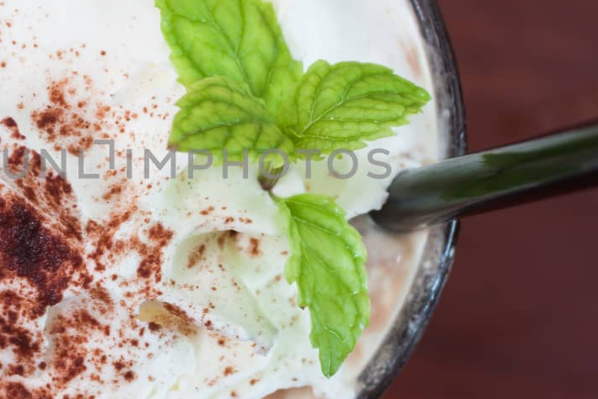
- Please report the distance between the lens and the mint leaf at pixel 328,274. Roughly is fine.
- Around 0.15 metres.
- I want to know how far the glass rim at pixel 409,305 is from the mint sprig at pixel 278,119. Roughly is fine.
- Around 0.03 metres.
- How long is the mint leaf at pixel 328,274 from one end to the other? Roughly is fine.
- Around 0.02 metres.
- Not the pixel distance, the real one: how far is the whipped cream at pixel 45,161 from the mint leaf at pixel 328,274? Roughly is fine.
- Around 0.03 metres.
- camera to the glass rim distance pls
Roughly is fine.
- Around 0.17 metres.
